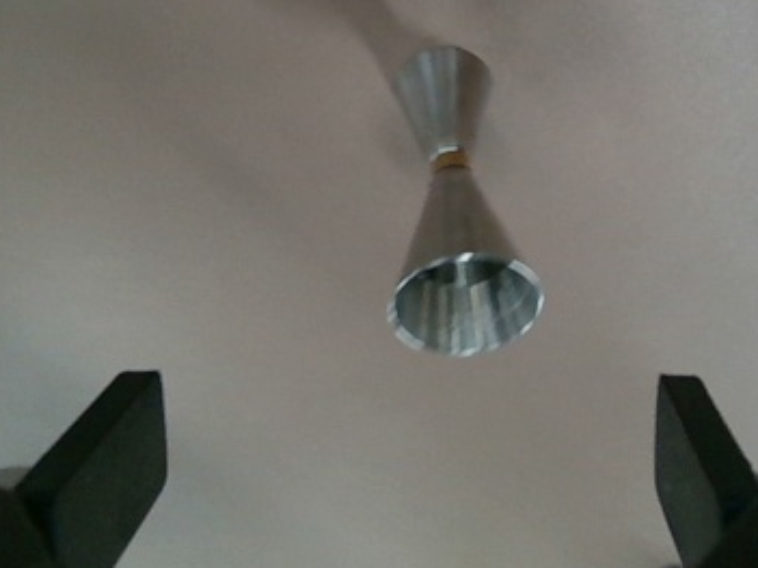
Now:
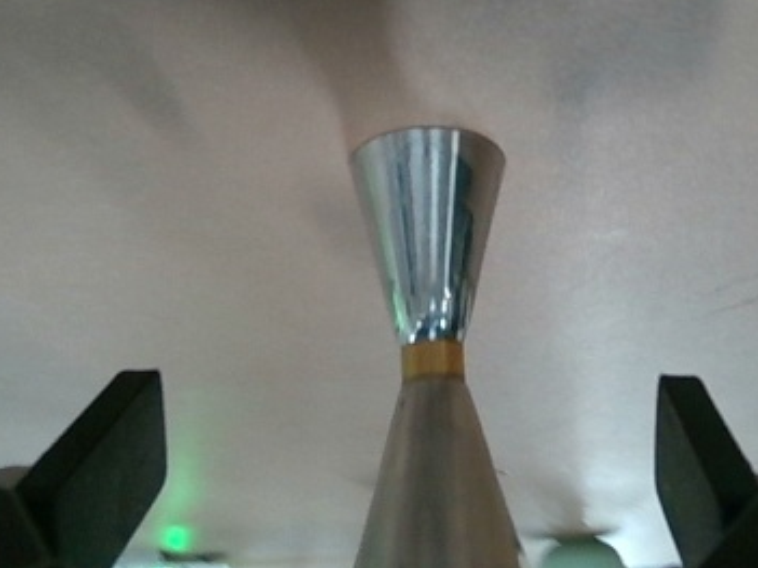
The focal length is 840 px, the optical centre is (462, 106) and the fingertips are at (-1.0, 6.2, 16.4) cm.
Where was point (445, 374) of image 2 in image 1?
[448, 166]
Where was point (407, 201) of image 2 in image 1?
[423, 88]
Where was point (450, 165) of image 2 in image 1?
[446, 62]
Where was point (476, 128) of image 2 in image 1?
[457, 44]
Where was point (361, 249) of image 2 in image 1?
[416, 157]
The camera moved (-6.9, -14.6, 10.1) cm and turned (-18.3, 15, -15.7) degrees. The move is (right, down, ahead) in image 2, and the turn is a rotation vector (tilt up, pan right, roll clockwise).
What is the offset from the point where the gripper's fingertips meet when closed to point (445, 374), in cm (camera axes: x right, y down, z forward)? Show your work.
Match in image 1: (448, 166)
Lens distortion: small
Corrected for the turn = (448, 166) rotated by (18.3, -15, 15.7) degrees = (240, -147)
Parallax in y = -147 - 374 = -521 px
Pixels from centre = -147 - 106 = -253 px
Depth = (focal length * move down - pixels from centre * move ahead) / parallax = (840 * (-14.6) - (-253) * 10.1) / (-521) = (-12264 - (-2555.3)) / (-521) = -9708.7 / (-521) = 18.6 cm
Right of the camera = (x - centre x) * depth / focal length = (445 - 462) * 18.6 / 840 = -0.4 cm
Down from the camera = (y - centre y) * depth / focal length = (374 - 106) * 18.6 / 840 = 5.9 cm
Offset = (right, down, depth) - fingertips = (-0.4, 5.9, 18.6) - (-1.0, 6.2, 16.4) = (0.6, -0.3, 2.2) cm
Is that point where the fingertips would close? no
